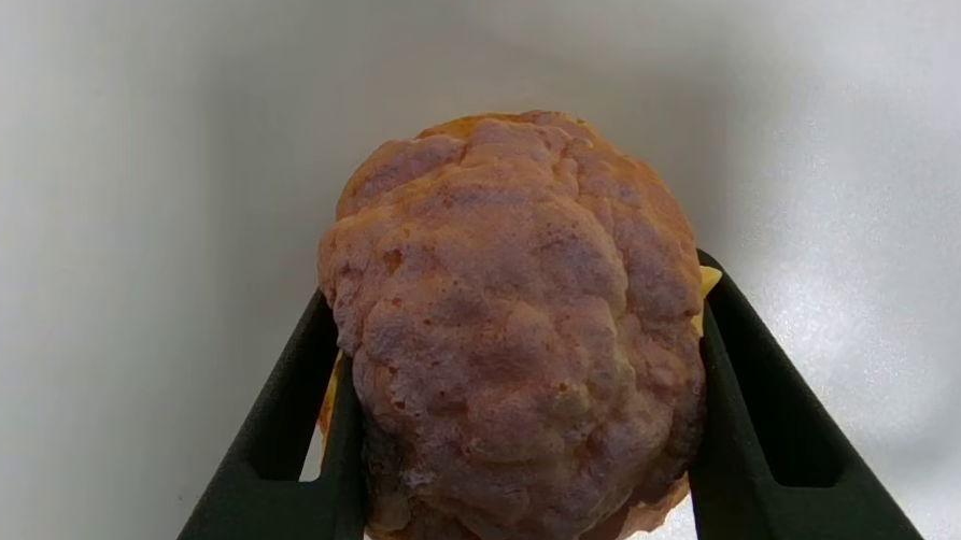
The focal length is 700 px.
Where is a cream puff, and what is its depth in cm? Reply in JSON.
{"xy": [516, 345], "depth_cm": 9.6}
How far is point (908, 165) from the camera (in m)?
0.142
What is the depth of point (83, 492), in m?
0.158
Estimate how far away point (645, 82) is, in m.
0.137
